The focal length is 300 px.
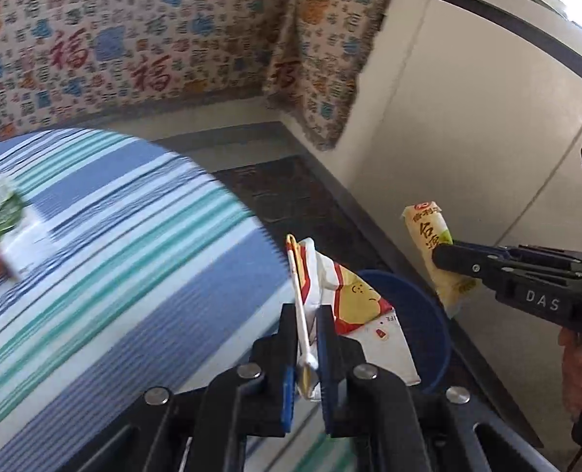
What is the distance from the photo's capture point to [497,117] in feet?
1.429

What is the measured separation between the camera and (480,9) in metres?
0.361

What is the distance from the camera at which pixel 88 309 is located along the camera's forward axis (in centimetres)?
17.9

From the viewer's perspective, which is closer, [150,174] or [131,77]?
[150,174]

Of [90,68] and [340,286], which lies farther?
[90,68]

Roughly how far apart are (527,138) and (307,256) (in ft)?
1.722

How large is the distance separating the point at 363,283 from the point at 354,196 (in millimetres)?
756

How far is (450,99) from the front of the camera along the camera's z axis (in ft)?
1.673

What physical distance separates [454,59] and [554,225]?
385 millimetres

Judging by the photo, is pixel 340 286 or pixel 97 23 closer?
pixel 340 286

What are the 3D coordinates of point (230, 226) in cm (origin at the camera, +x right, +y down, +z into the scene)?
(-5.4, -0.8, 26.3)

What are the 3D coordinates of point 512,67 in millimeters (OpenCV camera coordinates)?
(403, -310, 366)

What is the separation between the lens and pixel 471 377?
25.27 inches

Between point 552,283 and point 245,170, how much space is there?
1.004 metres

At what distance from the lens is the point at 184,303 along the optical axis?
0.205 meters

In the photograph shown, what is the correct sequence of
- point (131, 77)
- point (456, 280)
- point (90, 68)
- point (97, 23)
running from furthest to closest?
point (131, 77) > point (90, 68) > point (97, 23) > point (456, 280)

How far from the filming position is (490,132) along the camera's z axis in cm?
45.9

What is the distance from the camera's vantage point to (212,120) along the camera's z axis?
37.61 inches

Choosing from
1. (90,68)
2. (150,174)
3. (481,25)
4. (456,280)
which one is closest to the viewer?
(456,280)

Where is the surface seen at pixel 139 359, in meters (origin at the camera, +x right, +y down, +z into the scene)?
(-0.102, 0.083, 0.169)

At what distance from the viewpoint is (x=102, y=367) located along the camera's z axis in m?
0.156

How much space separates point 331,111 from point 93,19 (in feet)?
2.369

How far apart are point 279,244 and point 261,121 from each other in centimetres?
51.5
